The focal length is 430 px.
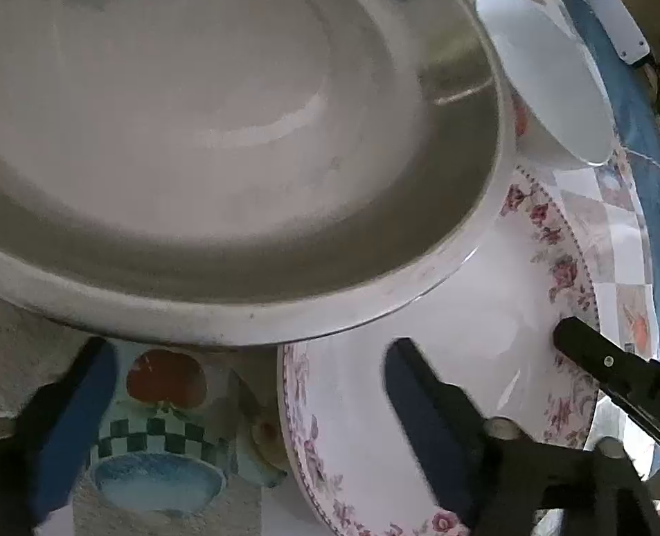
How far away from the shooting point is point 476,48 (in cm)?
15.5

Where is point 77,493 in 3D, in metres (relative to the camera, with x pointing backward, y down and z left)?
(-0.110, 0.079, 0.080)

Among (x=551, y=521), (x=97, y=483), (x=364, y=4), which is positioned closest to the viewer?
(x=97, y=483)

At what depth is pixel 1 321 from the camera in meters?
0.11

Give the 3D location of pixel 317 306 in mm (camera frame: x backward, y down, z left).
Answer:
(-87, 8, 2)

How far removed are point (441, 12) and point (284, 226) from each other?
0.13 meters

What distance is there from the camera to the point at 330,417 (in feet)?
0.48

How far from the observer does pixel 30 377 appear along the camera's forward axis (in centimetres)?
11.2

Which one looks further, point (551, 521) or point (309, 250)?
point (551, 521)

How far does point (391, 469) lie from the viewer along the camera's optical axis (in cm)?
15.8

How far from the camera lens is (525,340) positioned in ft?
0.66

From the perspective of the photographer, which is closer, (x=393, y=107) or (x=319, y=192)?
(x=319, y=192)

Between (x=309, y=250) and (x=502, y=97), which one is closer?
(x=309, y=250)

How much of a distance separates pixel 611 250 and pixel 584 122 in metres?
0.11

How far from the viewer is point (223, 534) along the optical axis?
5.06 inches

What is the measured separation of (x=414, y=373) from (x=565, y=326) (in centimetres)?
14.8

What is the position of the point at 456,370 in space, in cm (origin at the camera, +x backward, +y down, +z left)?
(-18.1, 4.5, -5.7)

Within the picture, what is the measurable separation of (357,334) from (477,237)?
0.212 feet

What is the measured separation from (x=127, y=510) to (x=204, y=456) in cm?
3.4

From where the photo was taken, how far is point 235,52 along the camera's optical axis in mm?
136

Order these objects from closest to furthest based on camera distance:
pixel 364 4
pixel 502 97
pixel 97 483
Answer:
pixel 97 483
pixel 502 97
pixel 364 4

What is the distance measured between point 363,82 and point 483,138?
53 millimetres

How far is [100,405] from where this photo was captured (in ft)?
0.28
